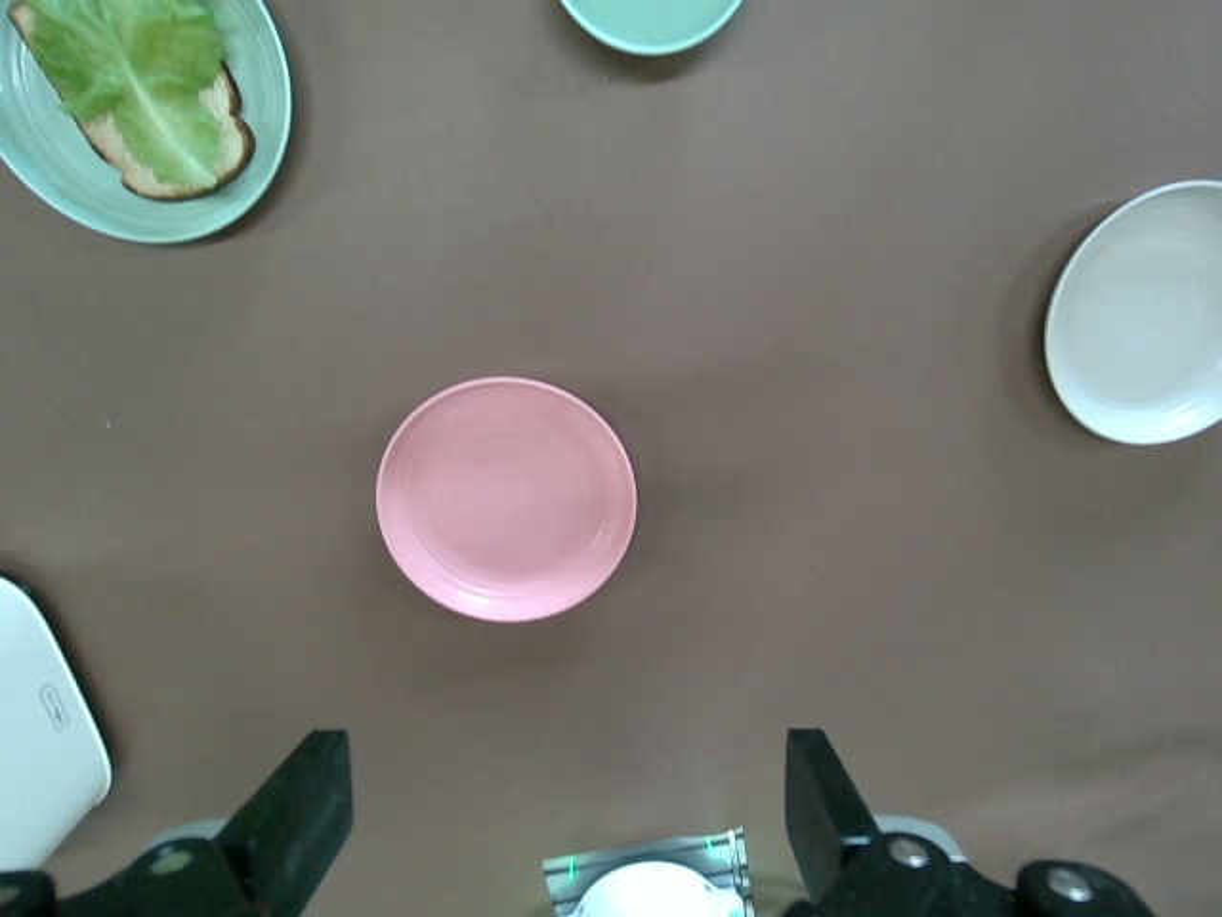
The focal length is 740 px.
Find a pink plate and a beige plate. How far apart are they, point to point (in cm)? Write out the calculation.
Pink plate: at (506, 499), depth ≈ 59.1 cm
Beige plate: at (1142, 312), depth ≈ 57.3 cm
Offset in the image plane ≈ 52.0 cm
Depth offset = 59.1 - 57.3 = 1.8 cm
Total distance = √(offset in the image plane² + depth offset²) = √(52.0² + 1.8²) = 52.0 cm
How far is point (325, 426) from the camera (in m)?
0.57
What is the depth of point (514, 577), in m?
0.61
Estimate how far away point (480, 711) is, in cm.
64.8
